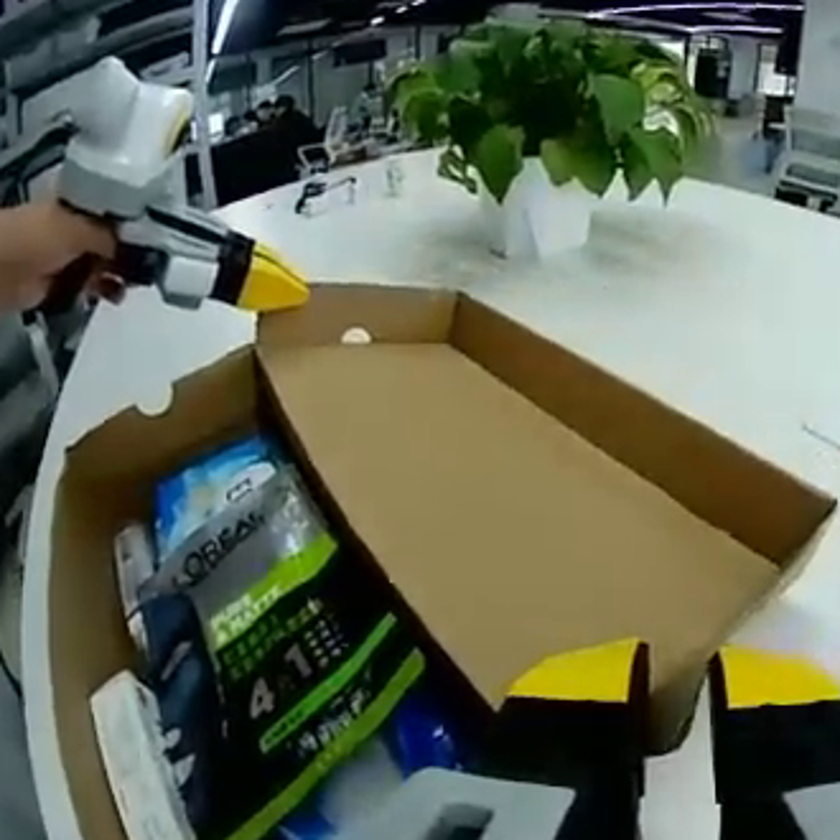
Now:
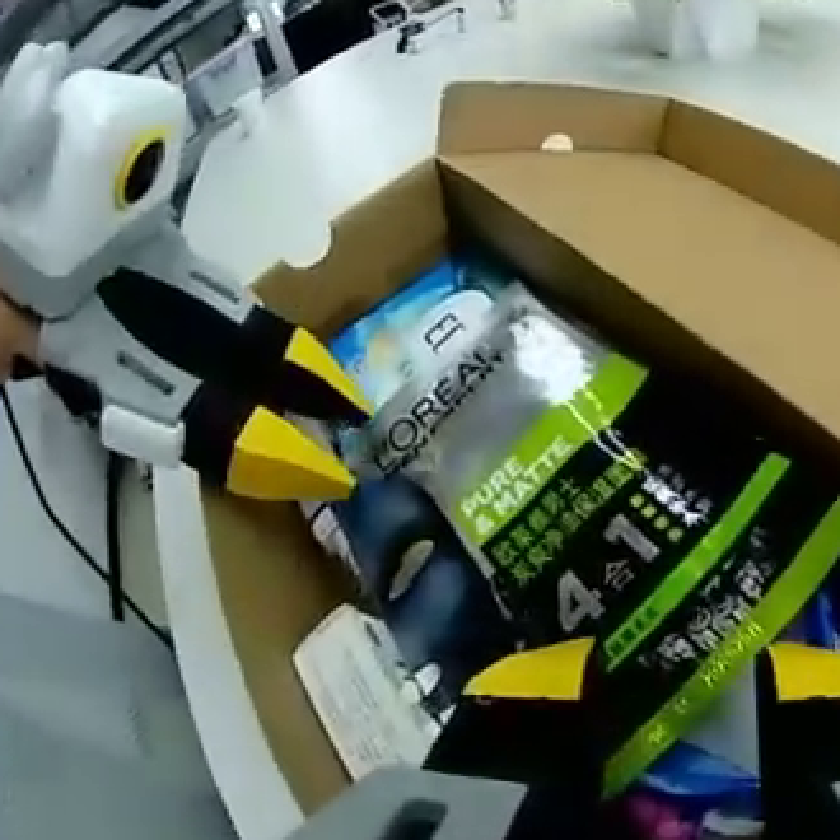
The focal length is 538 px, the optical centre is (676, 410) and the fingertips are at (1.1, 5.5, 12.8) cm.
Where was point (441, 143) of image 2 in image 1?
[258, 334]
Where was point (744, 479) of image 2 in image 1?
[370, 630]
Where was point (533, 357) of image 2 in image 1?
[281, 523]
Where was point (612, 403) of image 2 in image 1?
[312, 565]
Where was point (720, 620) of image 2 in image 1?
[335, 726]
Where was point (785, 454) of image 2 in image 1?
[395, 614]
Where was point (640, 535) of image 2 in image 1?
[303, 659]
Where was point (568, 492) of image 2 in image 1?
[273, 623]
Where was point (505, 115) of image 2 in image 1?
[311, 312]
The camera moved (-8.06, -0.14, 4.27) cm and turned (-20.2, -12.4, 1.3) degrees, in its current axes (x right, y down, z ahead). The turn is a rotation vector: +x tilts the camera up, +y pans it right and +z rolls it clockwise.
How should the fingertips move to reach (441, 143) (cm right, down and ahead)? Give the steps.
Same point in image 1: (258, 334)
Lens distortion: too large to triangulate
Estimated depth: about 22.1 cm
Right of the camera: about -11.5 cm
Down from the camera: about -13.0 cm
From the fingertips = (right, down, depth) - fingertips = (-11.5, -13.0, 22.1) - (1.1, 5.5, 12.8) = (-12.6, -18.5, 9.3) cm
If I closed now, would that point be between the fingertips? no
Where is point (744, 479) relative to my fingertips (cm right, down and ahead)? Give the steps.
Same point in image 1: (370, 630)
Lens distortion: too large to triangulate
Estimated depth: about 13.5 cm
Right of the camera = (x - centre x) * depth / focal length = (744 - 676) * 13.5 / 538 = 1.7 cm
Down from the camera = (y - centre y) * depth / focal length = (479 - 410) * 13.5 / 538 = 1.7 cm
From the fingertips = (right, down, depth) - fingertips = (1.7, 1.7, 13.5) - (1.1, 5.5, 12.8) = (0.6, -3.8, 0.7) cm
If I closed now, would that point be between the fingertips? no
